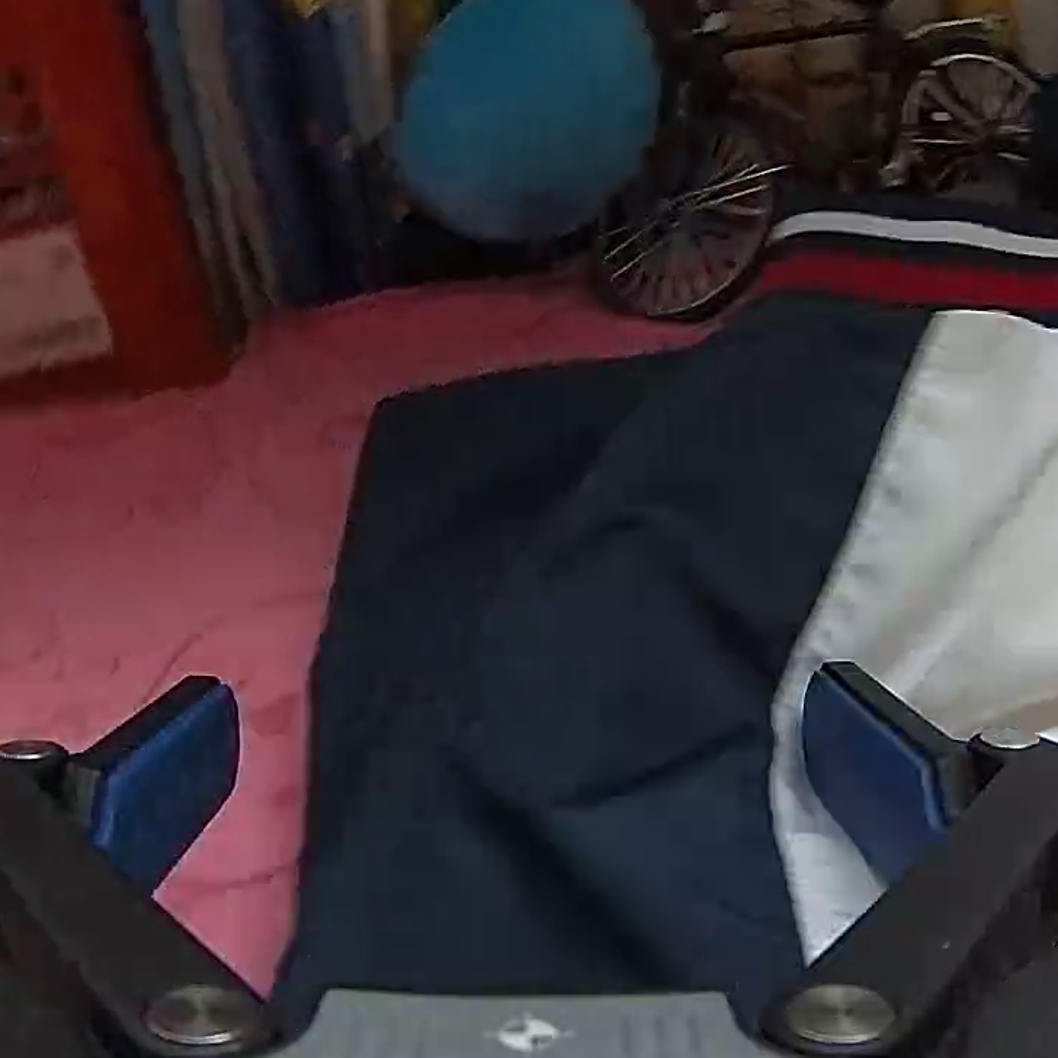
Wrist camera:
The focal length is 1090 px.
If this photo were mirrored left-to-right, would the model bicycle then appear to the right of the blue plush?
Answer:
no
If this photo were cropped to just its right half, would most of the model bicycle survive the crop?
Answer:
yes
